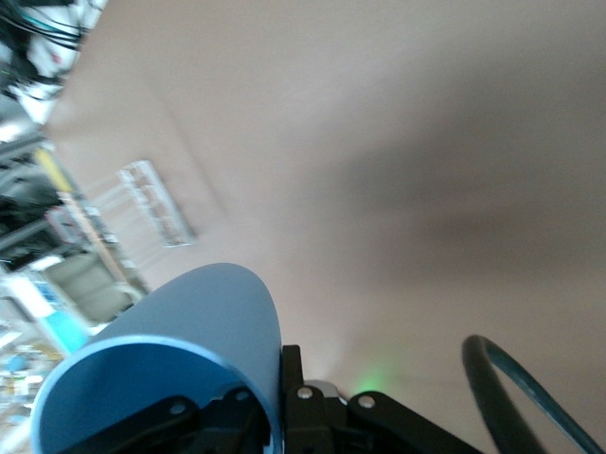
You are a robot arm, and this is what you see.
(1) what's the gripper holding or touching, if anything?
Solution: It's holding a blue cup by its wall.
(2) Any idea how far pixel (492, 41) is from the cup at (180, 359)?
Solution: Around 38.0 centimeters.
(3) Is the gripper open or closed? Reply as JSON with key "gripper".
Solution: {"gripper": "closed"}
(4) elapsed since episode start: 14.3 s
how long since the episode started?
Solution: 14.3 s
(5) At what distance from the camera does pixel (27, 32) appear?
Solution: That's 82.6 centimeters.
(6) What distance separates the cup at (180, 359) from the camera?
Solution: 19.0 centimeters from the camera.
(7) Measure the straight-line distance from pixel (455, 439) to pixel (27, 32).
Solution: Looks like 111.1 centimeters.
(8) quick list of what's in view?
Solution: blue cup, black gripper fingers, black cable, ceiling, blurry metal frames
